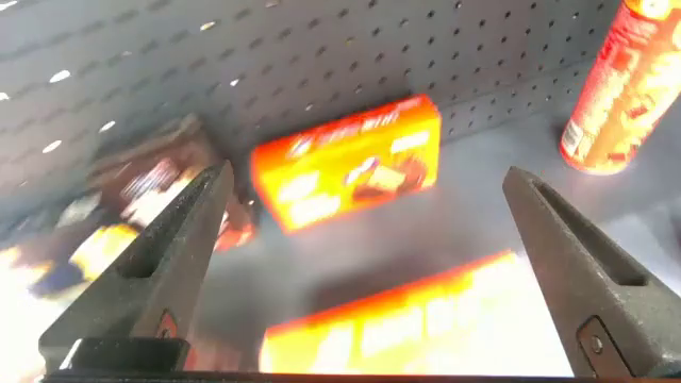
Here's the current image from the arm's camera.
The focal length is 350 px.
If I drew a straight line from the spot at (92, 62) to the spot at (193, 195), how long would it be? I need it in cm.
23 centimeters
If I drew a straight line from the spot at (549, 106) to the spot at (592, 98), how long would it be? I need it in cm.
11 centimeters
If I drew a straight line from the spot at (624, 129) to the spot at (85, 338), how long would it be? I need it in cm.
40 centimeters
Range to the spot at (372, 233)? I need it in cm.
37 centimeters
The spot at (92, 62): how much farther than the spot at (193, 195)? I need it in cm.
15 centimeters
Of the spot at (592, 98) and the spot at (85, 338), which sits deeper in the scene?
The spot at (592, 98)
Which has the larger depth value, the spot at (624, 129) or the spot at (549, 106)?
The spot at (549, 106)
